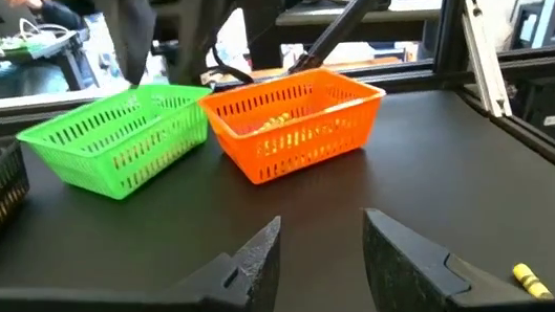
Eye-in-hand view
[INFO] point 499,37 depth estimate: 278 cm
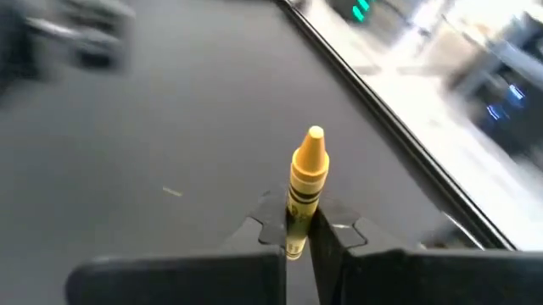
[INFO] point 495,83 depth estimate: 248 cm
